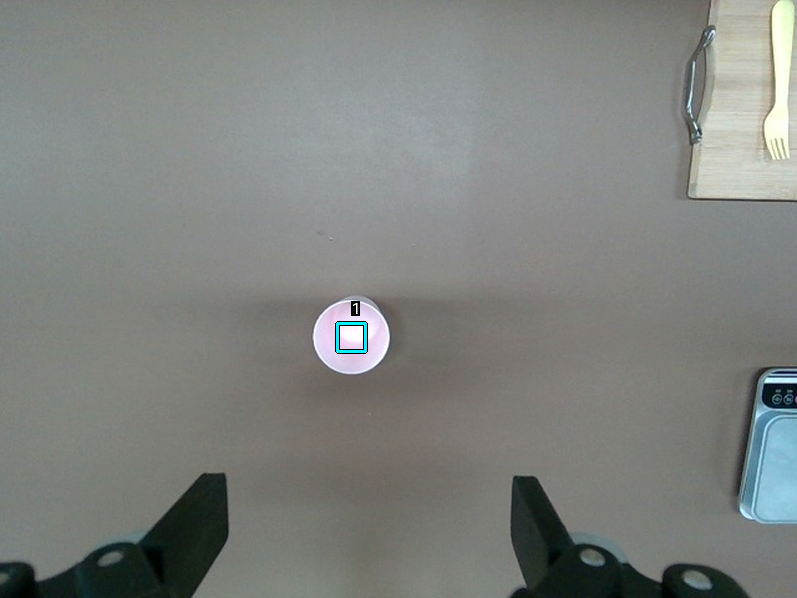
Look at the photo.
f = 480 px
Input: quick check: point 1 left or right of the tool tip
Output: The answer is left.
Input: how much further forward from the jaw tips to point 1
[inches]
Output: I'd say 15.8 inches.
